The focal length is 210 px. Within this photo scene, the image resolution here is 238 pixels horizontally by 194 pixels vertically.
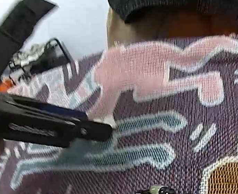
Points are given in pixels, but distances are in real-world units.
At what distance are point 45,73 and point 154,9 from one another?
26.8cm

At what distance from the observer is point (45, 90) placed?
1.257 feet

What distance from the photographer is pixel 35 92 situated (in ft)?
1.30

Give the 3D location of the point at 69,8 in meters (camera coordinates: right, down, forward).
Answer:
(-0.426, -0.721, 1.606)

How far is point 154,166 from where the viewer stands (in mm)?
177

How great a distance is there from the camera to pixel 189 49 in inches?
10.25

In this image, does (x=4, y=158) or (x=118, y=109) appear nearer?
(x=118, y=109)

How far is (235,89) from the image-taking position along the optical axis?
207mm

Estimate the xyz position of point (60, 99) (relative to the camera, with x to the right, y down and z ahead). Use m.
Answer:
(-0.097, 0.001, 0.342)

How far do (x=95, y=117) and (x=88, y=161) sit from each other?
64mm

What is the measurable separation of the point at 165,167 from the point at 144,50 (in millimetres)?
176

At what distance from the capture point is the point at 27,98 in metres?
0.23

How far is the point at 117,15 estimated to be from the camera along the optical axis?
0.48m

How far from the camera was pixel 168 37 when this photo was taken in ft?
1.68

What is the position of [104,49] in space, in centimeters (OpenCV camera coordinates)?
(-13.6, -41.3, 181.0)

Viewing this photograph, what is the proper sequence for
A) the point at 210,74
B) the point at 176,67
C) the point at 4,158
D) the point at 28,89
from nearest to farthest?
1. the point at 210,74
2. the point at 176,67
3. the point at 4,158
4. the point at 28,89

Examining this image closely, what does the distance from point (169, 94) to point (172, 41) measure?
0.08m

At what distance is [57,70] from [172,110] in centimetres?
24.2

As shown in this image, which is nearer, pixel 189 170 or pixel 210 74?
pixel 189 170

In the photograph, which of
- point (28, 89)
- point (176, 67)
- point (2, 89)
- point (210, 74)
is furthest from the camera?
point (2, 89)

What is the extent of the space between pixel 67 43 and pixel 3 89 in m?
1.04

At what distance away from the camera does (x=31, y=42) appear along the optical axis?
1896 mm

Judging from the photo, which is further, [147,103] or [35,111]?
[147,103]
